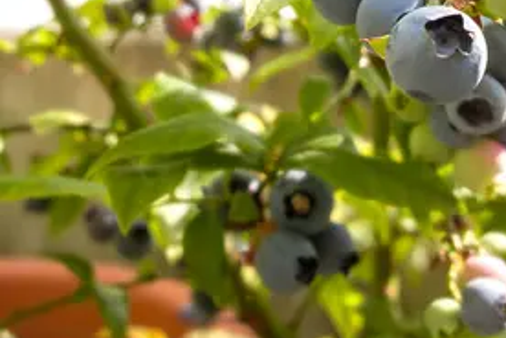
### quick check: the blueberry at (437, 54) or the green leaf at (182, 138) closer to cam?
The blueberry.

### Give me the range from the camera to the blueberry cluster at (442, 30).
~25.5 centimetres.

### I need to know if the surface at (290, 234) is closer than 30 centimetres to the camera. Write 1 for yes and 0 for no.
0

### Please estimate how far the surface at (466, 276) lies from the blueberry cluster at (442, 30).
~10.8 centimetres.

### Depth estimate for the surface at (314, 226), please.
~36.7 centimetres.

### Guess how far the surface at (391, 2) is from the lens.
~27.0 centimetres.

